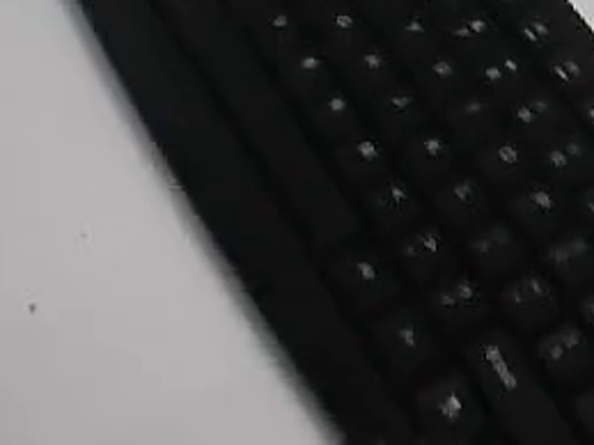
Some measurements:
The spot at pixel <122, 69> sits 38.7 cm from the camera.
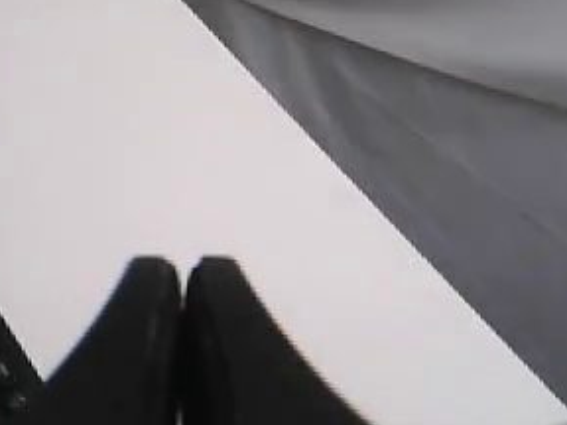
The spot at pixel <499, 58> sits 124.1 cm from the camera.
